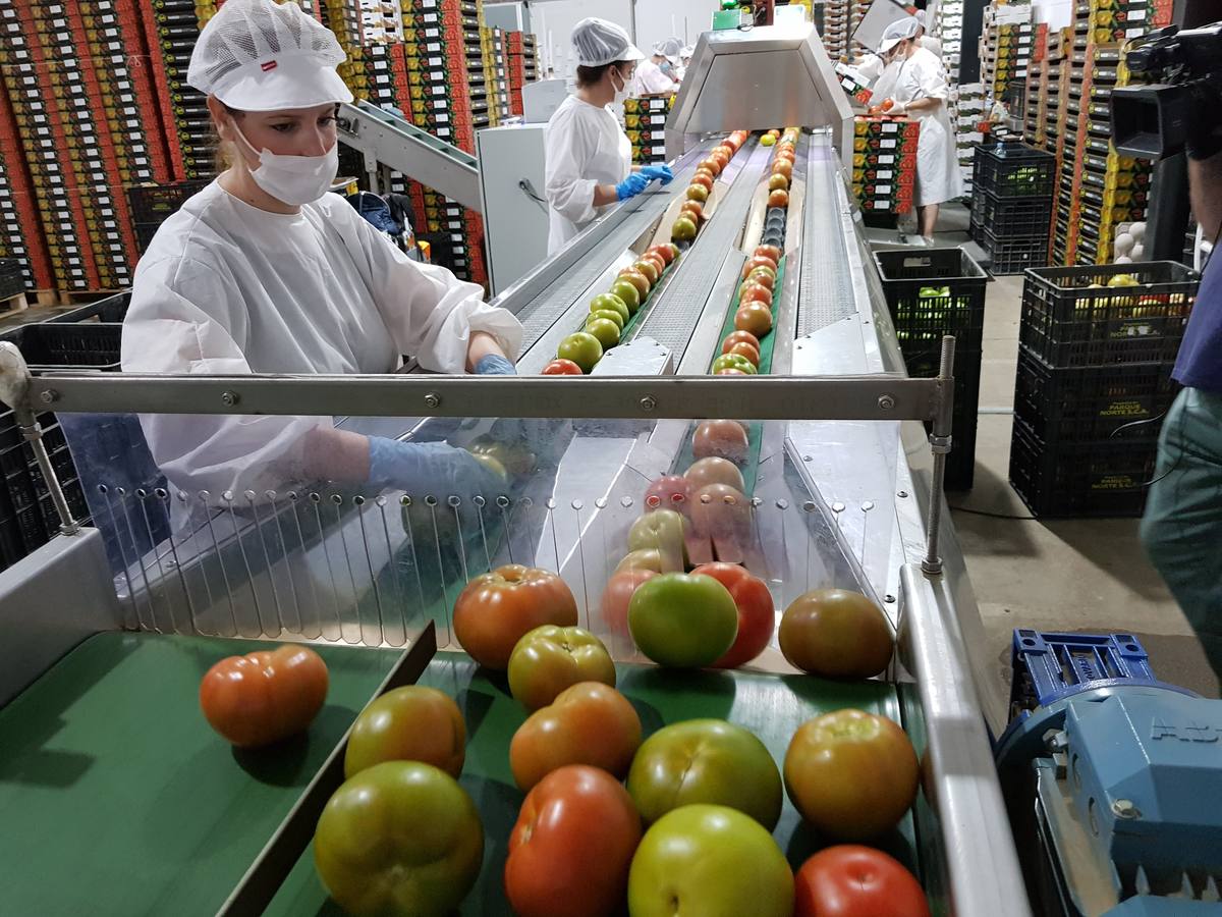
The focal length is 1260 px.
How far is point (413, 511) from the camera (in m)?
1.664
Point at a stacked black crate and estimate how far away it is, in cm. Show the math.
Location: (1095, 384)
Edge pixels: (1063, 516), (1124, 264)
Size in the image = √((1124 - 1063)² + (516 - 264)²) = 259 px
True size ≈ 78.0 cm
Distance = focal length · true size / size in the image = 1260 · 78.0 / 259 = 379.5 cm
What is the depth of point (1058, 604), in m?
3.450
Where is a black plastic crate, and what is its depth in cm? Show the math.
Location: (1107, 313)
Edge pixels: (1021, 320), (1191, 305)
Size in the image = √((1191 - 1021)² + (320 - 305)²) = 171 px
True size ≈ 49.9 cm
Distance = focal length · true size / size in the image = 1260 · 49.9 / 171 = 367.7 cm
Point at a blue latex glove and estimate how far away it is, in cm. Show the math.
Location: (430, 470)
Edge pixels: (369, 459), (506, 484)
Size in the image = √((506 - 369)² + (484 - 459)²) = 139 px
True size ≈ 18.5 cm
Distance = focal length · true size / size in the image = 1260 · 18.5 / 139 = 167.7 cm
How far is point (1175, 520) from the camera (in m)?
2.445
